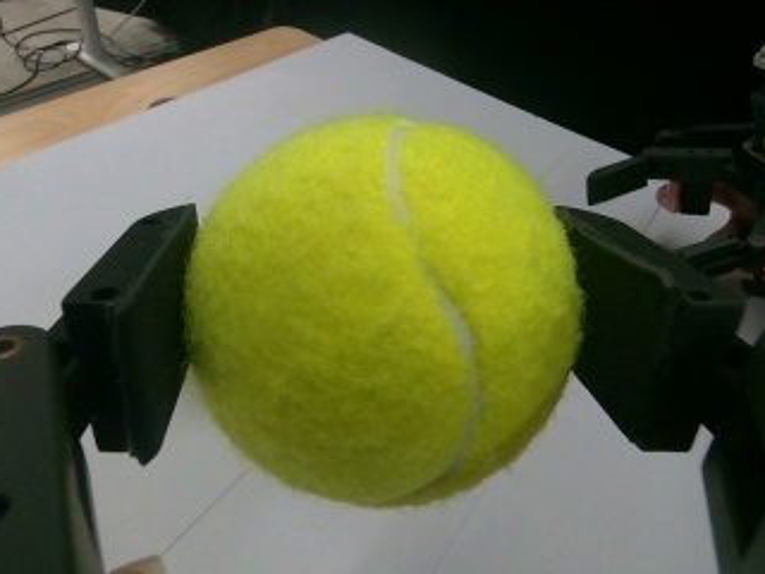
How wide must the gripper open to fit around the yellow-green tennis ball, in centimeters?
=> approx. 6.8 cm
